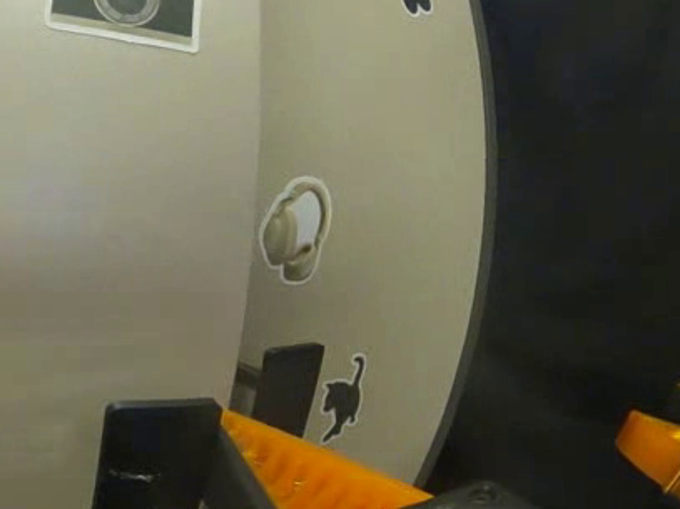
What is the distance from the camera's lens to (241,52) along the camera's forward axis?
0.511 feet

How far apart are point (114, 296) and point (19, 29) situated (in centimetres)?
8.8

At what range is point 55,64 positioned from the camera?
116mm

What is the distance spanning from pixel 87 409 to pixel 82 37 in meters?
0.121

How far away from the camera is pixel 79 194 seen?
0.413 feet

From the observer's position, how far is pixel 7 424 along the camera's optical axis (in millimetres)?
121

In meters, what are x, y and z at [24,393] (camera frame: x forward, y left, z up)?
(0.123, 0.080, -0.046)

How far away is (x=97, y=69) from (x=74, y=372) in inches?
3.83

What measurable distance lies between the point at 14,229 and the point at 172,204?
0.046 m

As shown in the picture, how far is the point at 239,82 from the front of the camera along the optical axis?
0.512 ft

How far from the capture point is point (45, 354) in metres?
0.126

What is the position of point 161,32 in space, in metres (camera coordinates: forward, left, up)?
(0.136, 0.047, 0.073)

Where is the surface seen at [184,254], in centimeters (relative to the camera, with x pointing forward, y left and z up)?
(15.0, 4.5, 0.0)

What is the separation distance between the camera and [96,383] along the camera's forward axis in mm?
137

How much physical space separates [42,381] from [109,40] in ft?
0.364

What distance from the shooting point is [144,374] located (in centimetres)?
14.6

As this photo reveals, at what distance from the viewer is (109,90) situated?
0.419ft
